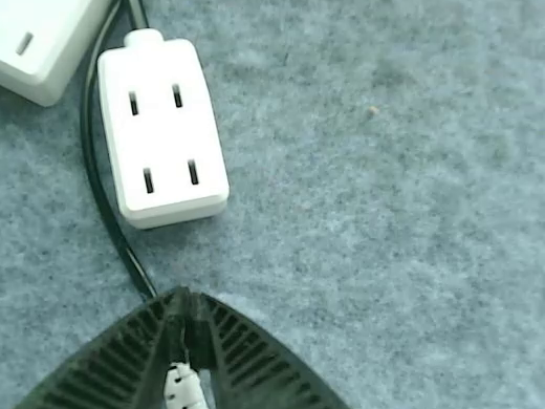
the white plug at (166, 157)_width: 2.9 centimeters
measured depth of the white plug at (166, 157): 12.5 centimeters
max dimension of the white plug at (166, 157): 5.8 centimeters
